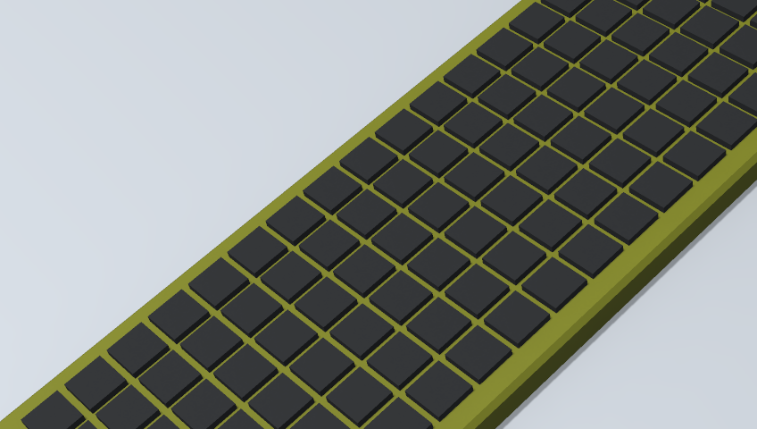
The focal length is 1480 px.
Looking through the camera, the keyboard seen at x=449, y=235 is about 53.2 centimeters away.
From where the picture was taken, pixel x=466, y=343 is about 50.0 centimeters away.
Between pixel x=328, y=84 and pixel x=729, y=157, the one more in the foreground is pixel x=729, y=157.
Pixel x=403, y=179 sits 55.4 centimeters from the camera.
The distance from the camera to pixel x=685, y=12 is 58.6 centimeters.
